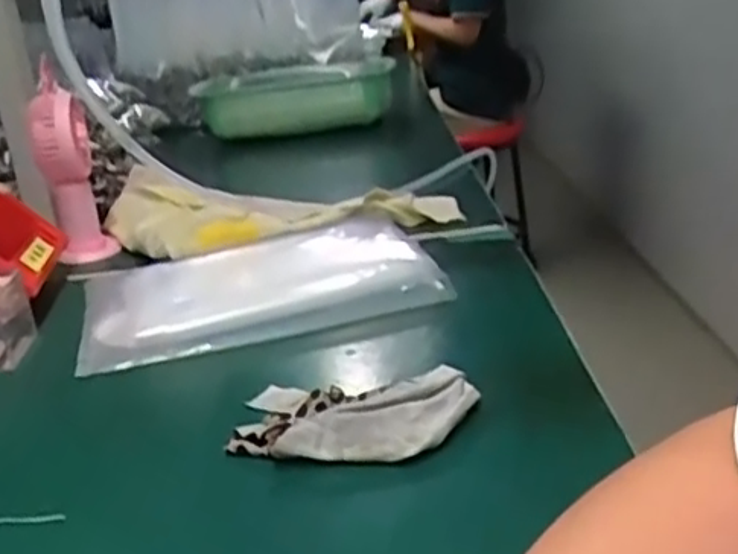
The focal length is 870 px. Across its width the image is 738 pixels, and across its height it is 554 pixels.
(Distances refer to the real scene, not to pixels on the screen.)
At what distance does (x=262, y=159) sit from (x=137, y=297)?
734 mm

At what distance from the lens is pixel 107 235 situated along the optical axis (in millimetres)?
856

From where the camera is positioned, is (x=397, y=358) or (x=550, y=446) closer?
(x=550, y=446)

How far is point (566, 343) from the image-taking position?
543 mm

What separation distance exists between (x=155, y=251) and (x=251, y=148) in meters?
0.656

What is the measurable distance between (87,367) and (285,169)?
855 mm

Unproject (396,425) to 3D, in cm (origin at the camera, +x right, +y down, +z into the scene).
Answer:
(1.4, 7.8, 45.5)

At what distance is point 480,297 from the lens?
61.6cm

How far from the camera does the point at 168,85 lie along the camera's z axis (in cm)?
148.8

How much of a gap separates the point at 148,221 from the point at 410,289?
28.0 cm

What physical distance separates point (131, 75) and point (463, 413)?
116.4 centimetres

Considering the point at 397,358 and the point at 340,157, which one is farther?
the point at 340,157

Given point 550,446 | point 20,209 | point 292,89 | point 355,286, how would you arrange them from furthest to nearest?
1. point 292,89
2. point 20,209
3. point 355,286
4. point 550,446

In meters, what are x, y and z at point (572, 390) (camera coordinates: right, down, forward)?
(0.118, 0.066, 0.496)

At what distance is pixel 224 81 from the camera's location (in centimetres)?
154.5

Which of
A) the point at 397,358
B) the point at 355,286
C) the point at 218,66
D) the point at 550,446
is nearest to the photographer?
the point at 550,446

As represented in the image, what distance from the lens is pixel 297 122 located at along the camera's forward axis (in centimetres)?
129.3

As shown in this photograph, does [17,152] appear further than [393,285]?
Yes

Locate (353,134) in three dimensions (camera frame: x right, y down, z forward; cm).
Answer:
(-2.2, -21.2, 129.2)

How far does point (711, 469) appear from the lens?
307 mm

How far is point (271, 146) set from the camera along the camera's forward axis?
1.360 m

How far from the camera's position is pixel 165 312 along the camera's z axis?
2.087 feet

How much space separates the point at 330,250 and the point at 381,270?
6.3 cm
